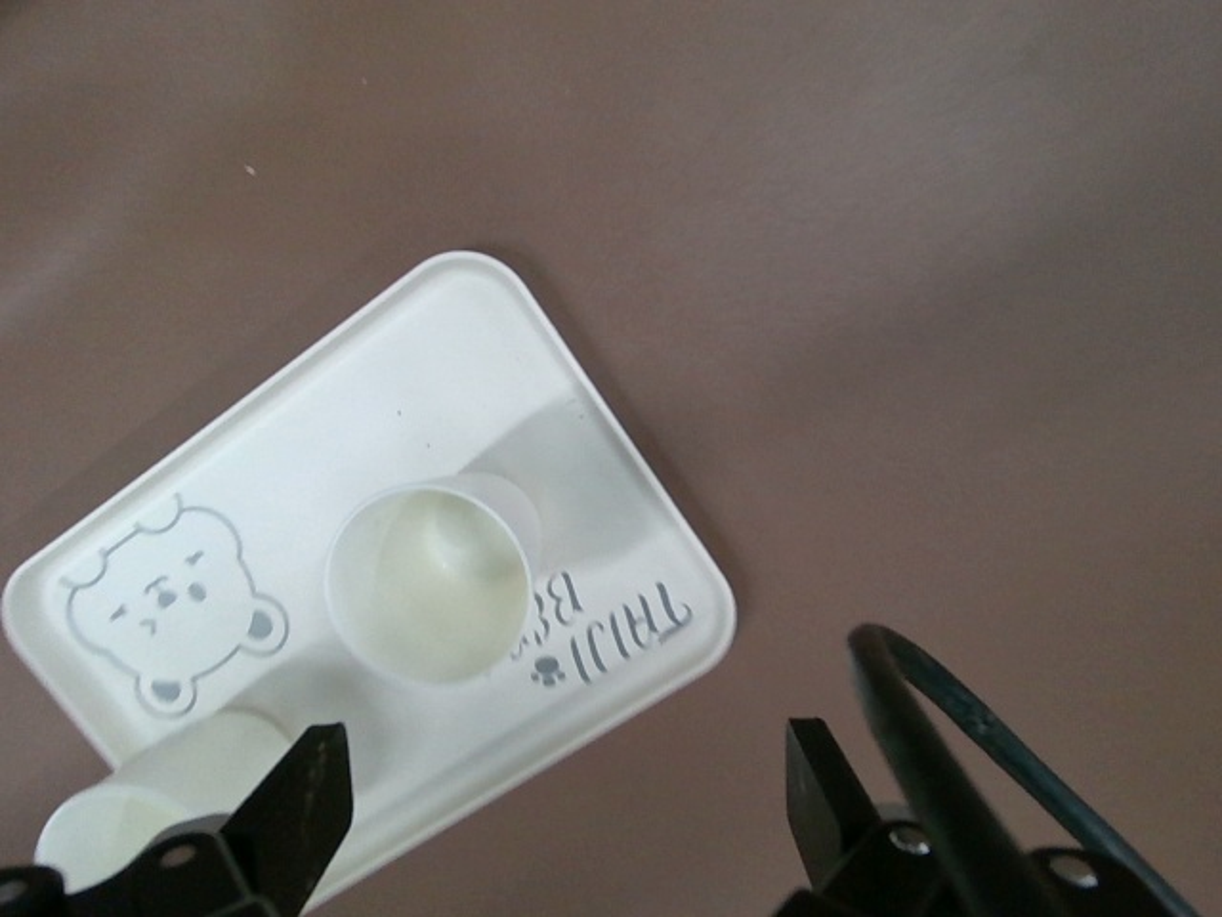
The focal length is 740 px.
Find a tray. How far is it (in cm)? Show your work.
Position in the image: (478, 352)
Edges: (228, 411), (509, 787)
Span in pixels = sqrt((509 - 228)**2 + (787 - 411)**2) = 469 px
True span ~ 22.4 cm
Depth = focal length * true span / span in pixels = 740 * 22.4 / 469 = 35.3 cm
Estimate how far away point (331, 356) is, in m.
0.335
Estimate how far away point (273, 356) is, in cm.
34.0
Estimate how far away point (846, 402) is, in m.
0.324
